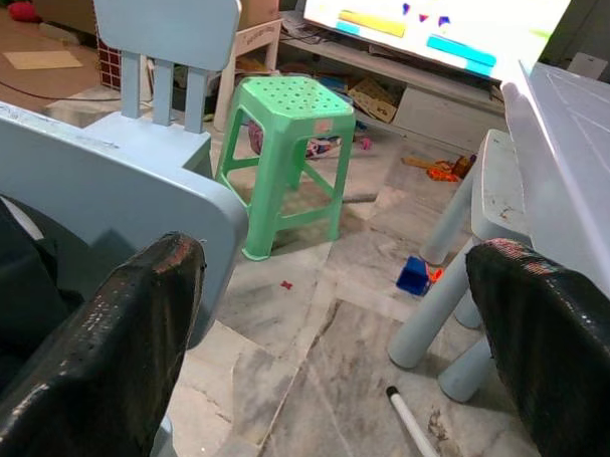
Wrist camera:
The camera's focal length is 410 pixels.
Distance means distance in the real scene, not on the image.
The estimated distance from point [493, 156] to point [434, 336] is 406 mm.
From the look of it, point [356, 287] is 1049 mm from the camera.
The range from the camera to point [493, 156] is 851 mm.
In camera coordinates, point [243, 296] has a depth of 968 mm.
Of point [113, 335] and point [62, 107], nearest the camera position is point [113, 335].
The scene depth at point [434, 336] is 850 mm.
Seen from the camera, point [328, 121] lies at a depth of 947 mm.
